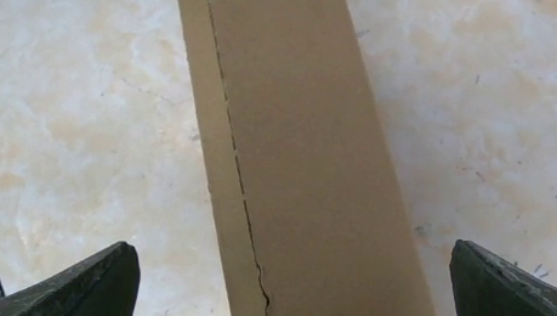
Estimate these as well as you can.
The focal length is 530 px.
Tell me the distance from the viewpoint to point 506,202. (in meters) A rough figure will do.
0.34
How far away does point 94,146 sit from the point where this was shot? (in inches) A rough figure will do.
15
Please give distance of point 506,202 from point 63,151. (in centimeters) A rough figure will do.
32
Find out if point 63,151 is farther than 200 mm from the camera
Yes
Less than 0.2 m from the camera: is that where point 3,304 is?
Yes
